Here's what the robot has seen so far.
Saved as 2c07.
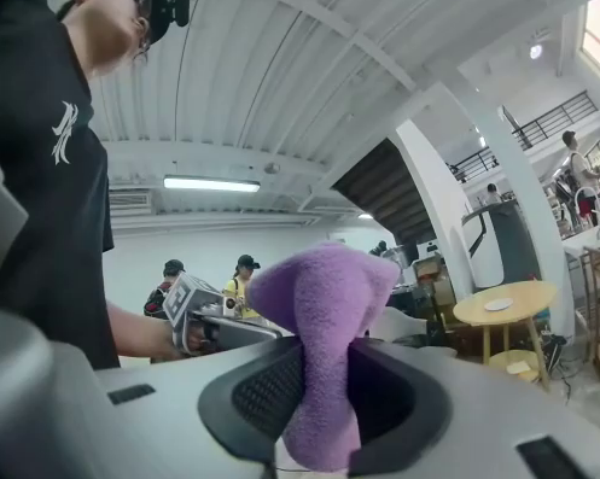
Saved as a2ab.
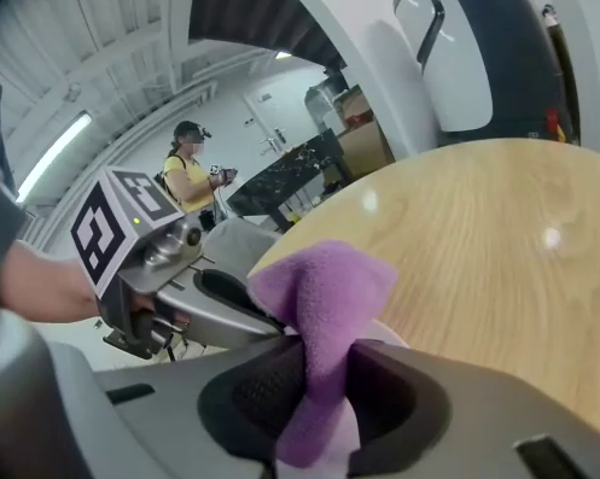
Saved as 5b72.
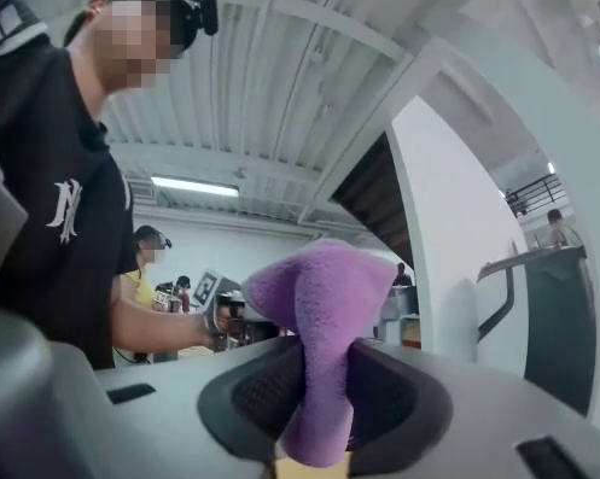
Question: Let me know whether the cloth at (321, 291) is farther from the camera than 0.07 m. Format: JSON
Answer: {"value": true}

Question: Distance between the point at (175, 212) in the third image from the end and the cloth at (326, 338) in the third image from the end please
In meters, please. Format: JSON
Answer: {"value_m": 3.70}

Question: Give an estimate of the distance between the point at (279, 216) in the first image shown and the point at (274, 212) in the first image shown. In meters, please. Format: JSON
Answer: {"value_m": 0.29}

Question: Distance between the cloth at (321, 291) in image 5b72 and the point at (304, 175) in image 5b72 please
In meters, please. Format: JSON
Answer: {"value_m": 2.30}

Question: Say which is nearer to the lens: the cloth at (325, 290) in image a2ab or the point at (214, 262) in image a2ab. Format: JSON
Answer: {"value": "cloth at (325, 290) in image a2ab"}

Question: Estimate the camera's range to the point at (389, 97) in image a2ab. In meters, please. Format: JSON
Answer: {"value_m": 0.66}

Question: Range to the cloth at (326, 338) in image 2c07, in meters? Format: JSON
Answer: {"value_m": 0.09}

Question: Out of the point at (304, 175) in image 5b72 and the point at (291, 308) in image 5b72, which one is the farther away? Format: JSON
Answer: {"value": "point at (304, 175) in image 5b72"}

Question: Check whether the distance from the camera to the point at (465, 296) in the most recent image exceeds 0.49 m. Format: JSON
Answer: {"value": true}

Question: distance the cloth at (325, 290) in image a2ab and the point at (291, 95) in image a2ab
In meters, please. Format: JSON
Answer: {"value_m": 4.10}

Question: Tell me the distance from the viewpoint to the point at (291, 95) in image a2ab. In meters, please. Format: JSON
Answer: {"value_m": 3.06}

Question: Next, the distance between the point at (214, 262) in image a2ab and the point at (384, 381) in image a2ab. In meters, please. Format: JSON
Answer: {"value_m": 0.19}

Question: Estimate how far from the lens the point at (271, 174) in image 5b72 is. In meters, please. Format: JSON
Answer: {"value_m": 2.17}

